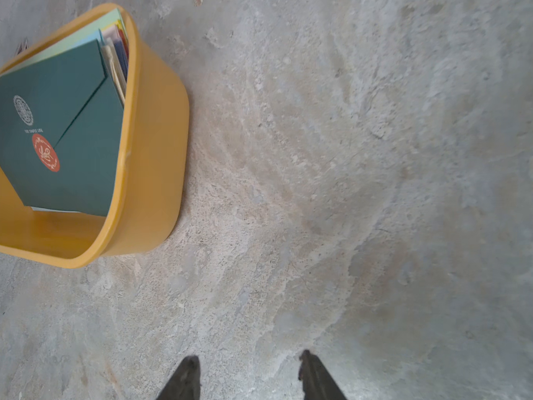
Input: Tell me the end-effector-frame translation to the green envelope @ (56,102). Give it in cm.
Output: 13.9 cm left, 7.6 cm up, 13.6 cm forward
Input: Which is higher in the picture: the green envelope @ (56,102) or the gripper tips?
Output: The green envelope @ (56,102)
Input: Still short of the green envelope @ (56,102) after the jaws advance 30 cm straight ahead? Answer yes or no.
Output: No
